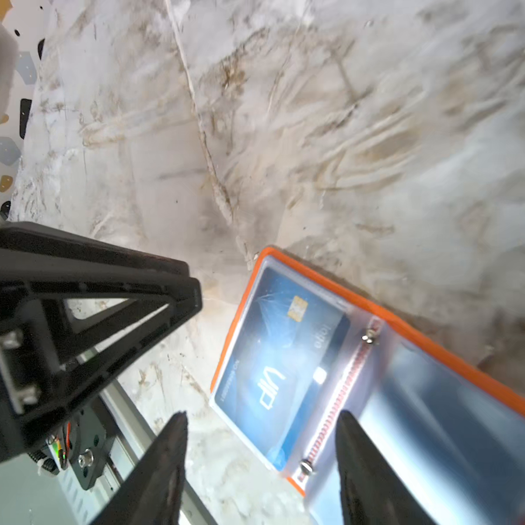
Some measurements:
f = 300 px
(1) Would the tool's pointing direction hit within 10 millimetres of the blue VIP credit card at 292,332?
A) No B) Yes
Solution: A
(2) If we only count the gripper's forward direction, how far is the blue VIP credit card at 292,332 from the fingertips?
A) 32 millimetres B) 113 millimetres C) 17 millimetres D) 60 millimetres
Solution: D
